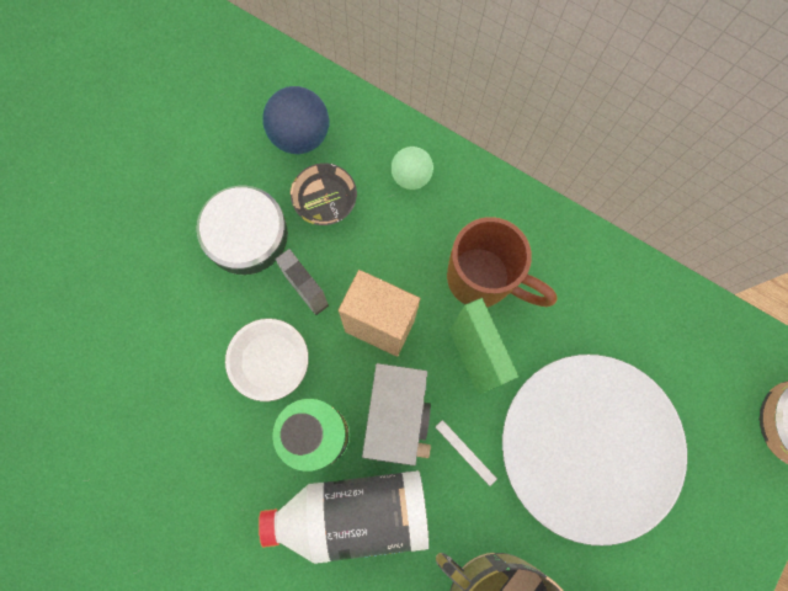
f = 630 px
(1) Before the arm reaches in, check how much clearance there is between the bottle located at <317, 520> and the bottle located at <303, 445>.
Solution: 0.013 metres
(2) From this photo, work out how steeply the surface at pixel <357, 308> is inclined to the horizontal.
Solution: 0°
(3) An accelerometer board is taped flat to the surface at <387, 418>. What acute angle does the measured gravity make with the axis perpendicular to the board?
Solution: 0°
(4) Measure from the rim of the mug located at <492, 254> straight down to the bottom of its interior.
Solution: 0.076 metres
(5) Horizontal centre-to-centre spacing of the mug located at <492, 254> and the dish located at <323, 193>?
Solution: 0.177 metres
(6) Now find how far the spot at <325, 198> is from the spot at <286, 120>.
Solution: 0.089 metres
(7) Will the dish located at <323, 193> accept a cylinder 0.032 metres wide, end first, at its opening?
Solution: yes
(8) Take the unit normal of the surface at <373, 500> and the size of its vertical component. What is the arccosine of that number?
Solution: 27°
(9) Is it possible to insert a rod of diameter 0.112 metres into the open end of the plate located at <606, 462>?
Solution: yes
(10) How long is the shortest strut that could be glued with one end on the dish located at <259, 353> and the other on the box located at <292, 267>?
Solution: 0.024 metres
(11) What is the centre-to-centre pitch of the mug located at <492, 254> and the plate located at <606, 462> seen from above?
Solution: 0.197 metres
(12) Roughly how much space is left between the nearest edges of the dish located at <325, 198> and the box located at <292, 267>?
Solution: 0.044 metres
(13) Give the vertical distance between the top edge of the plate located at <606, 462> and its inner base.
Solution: 0.010 metres
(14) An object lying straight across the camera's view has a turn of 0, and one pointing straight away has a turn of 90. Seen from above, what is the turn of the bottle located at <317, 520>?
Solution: 7°
